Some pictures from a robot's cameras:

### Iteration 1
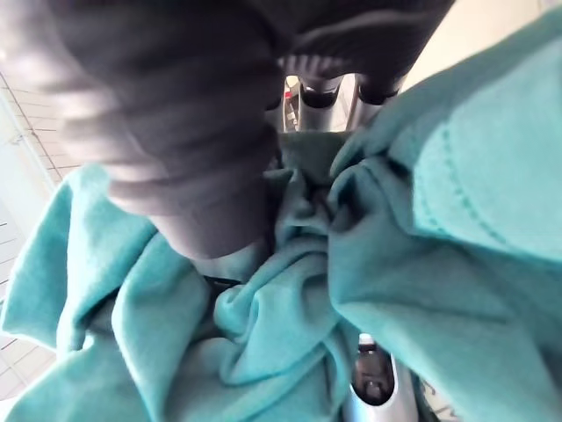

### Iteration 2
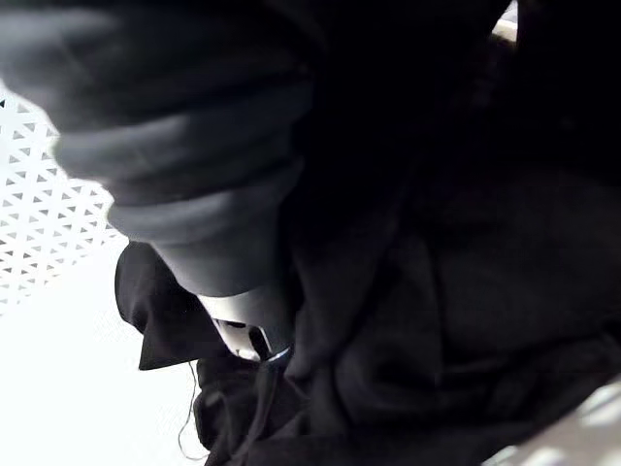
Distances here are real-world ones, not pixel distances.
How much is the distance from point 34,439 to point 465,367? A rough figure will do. 10 inches.
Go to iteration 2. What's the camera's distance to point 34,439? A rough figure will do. 7 inches.
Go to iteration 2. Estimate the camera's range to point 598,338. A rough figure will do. 3 inches.
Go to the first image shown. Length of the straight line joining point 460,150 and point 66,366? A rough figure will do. 5 inches.
